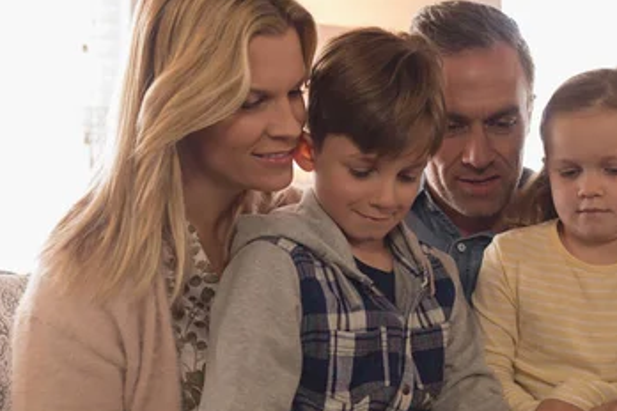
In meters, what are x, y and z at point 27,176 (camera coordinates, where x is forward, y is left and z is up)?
(3.25, 0.73, 0.08)

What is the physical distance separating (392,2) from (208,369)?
2342 mm

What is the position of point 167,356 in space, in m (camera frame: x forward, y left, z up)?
(1.42, 0.16, -0.17)

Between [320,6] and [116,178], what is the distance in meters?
2.05

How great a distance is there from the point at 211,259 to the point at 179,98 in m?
0.26

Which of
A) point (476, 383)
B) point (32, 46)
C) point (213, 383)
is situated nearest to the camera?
point (213, 383)

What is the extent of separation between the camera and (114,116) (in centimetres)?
150

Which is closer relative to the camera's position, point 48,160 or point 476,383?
point 476,383

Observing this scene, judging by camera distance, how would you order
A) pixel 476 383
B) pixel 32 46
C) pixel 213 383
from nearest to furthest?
pixel 213 383
pixel 476 383
pixel 32 46

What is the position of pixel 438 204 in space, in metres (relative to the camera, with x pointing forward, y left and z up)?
(2.11, -0.23, 0.00)

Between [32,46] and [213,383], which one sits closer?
[213,383]

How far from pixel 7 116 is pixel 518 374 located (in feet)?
6.36

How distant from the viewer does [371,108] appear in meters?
1.43

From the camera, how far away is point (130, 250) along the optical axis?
1384mm

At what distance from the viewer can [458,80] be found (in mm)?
1999

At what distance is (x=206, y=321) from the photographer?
1.49 meters

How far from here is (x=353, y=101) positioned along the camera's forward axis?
1.45m

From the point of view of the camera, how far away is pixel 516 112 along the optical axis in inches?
80.2

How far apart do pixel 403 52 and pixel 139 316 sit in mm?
445

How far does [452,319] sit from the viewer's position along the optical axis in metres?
1.58

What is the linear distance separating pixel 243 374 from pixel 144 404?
6.8 inches

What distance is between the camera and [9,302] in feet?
5.68
